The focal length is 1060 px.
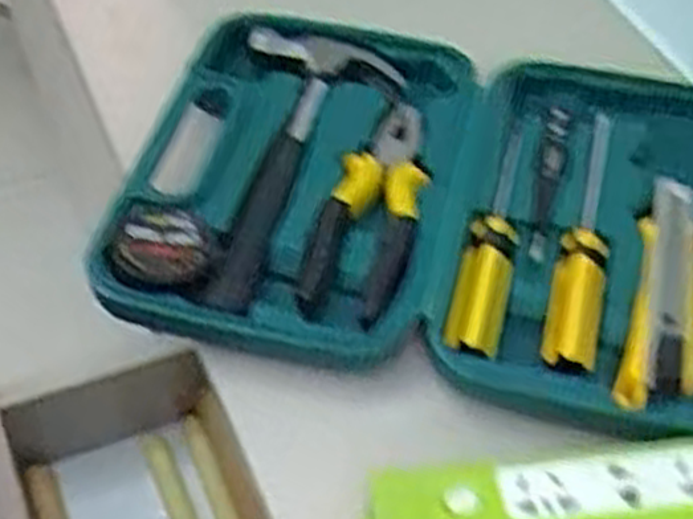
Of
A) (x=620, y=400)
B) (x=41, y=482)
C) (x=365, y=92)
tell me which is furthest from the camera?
(x=41, y=482)

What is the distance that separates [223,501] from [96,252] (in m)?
0.250

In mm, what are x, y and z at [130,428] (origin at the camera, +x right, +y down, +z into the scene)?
(-158, 123, 773)

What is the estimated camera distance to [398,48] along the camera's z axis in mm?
674

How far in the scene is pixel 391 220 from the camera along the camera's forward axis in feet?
1.923

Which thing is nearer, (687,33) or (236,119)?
(236,119)

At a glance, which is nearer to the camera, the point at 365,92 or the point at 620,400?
the point at 620,400

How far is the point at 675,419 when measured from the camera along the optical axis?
48.8cm

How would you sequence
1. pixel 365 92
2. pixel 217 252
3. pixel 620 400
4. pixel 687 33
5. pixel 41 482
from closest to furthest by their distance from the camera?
pixel 620 400
pixel 217 252
pixel 365 92
pixel 41 482
pixel 687 33

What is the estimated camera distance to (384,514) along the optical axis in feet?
1.450

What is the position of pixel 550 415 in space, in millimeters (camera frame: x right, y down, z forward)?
(95, 73, 498)

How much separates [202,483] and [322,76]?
0.290m

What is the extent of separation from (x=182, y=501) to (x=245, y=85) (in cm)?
29.3

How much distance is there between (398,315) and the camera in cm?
53.9

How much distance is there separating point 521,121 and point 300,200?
15.2 centimetres

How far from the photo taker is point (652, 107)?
0.652 meters

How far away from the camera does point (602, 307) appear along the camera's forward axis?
0.557 meters

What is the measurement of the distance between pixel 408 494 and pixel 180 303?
0.495 ft

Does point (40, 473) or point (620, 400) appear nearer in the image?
point (620, 400)

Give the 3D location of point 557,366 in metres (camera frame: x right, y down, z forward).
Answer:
(0.100, 0.051, 0.506)

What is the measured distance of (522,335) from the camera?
56.8cm

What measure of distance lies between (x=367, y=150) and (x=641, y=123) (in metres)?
0.168

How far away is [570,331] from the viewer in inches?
22.62
